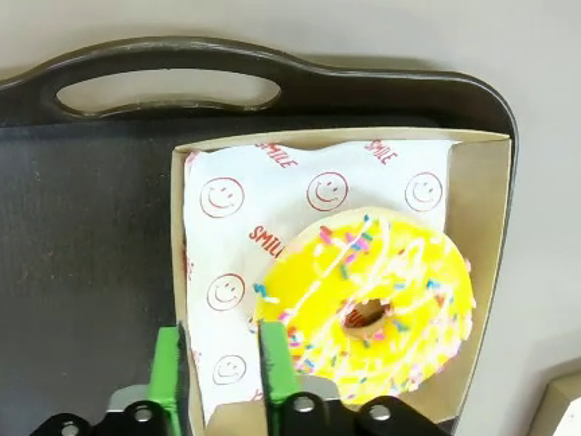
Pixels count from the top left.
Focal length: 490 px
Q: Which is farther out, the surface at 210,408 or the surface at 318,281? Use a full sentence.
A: Between the surface at 210,408 and the surface at 318,281, the more distant from the lens is the surface at 210,408.
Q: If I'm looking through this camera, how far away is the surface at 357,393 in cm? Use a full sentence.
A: From the lens, the surface at 357,393 is about 20.2 cm away.
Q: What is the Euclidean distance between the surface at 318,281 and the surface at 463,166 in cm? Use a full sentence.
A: Taking depth into account, the surface at 318,281 and the surface at 463,166 are 8.0 cm apart.
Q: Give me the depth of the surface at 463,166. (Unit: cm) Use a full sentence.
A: The surface at 463,166 appears at a camera distance of 19.7 cm.
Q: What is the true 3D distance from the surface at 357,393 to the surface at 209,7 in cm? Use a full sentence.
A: Between the surface at 357,393 and the surface at 209,7, the distance is 17.3 cm.
